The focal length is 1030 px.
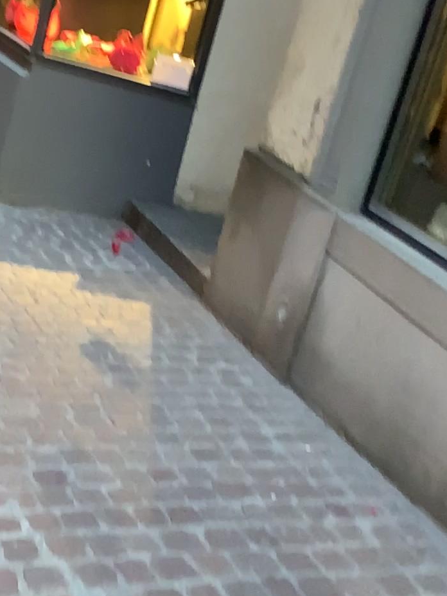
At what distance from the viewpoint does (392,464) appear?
3.11 metres

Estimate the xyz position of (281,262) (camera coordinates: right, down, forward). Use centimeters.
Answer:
(22, -13, 384)

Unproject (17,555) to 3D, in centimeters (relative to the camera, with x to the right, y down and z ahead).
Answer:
(-45, 56, 228)

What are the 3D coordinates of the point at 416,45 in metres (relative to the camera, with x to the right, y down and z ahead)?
(0.64, -0.84, 3.37)

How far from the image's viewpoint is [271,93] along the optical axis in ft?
13.9

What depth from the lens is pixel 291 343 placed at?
374 cm

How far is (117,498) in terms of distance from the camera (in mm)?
2640

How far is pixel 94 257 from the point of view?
16.4 feet

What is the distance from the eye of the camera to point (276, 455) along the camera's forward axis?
3132 mm

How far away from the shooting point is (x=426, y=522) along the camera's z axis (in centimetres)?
291

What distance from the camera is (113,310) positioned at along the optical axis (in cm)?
420

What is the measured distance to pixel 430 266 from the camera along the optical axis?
313 cm
